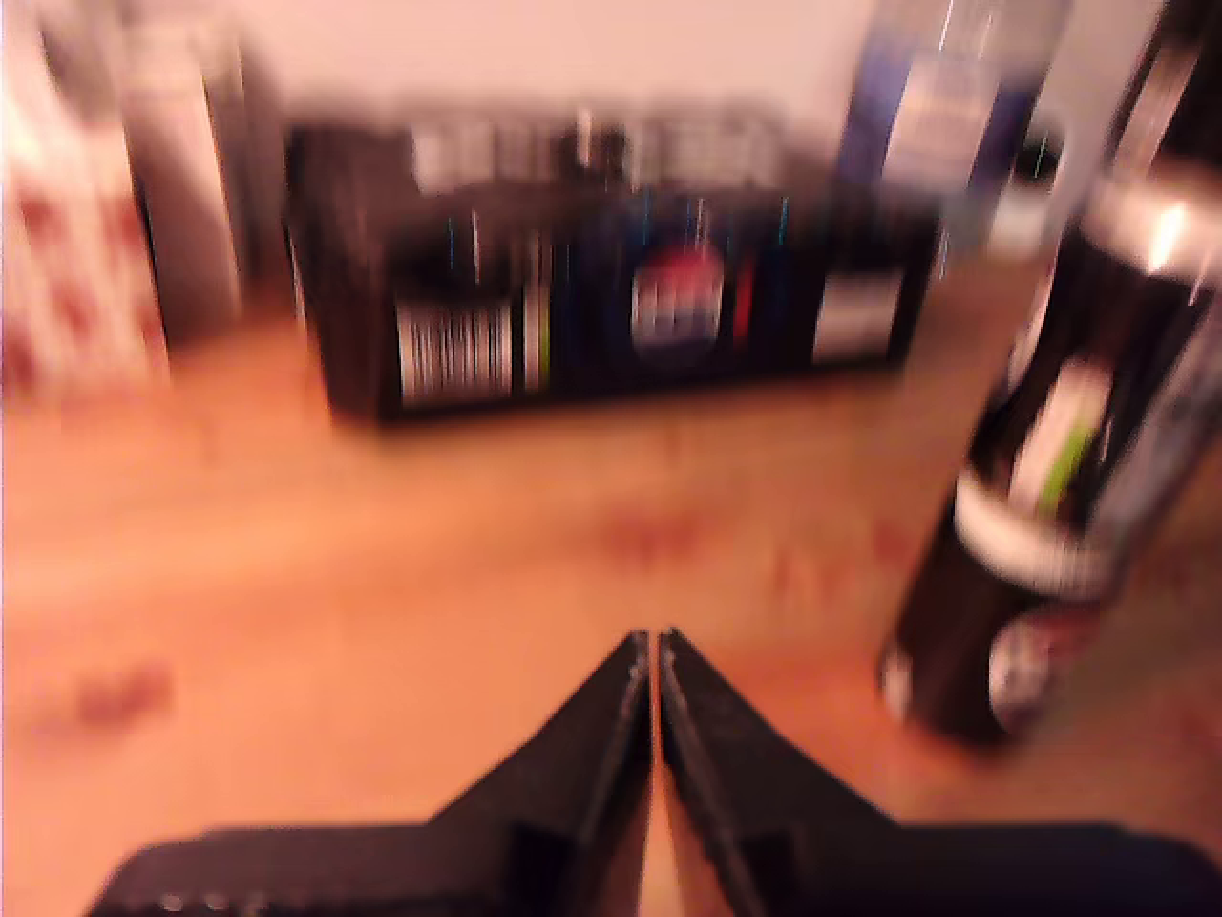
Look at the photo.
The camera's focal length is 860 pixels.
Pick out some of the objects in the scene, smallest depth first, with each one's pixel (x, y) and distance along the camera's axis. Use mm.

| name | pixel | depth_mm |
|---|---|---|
| black soda box | [1108, 398] | 248 |
| black soda box | [445, 262] | 435 |
| clear plastic bottle | [946, 92] | 692 |

